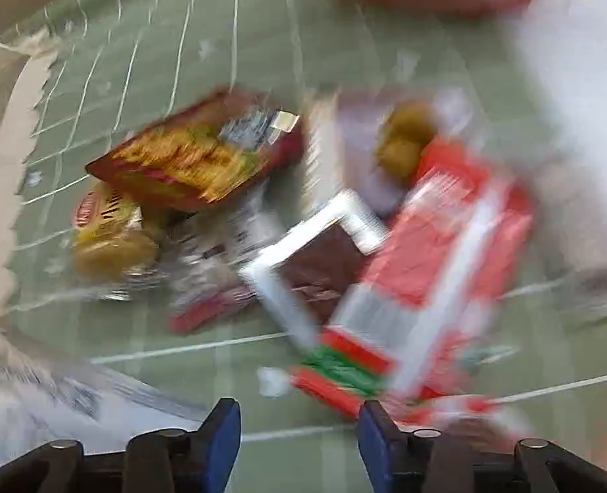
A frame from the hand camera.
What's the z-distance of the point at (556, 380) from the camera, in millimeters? approximately 175 mm
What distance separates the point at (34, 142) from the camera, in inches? approximately 14.8 in
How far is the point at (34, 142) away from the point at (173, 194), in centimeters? approximately 23.2 cm
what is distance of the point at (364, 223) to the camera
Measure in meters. approximately 0.212 m
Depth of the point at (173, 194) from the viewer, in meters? approximately 0.232 m
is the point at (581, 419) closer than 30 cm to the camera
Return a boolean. true
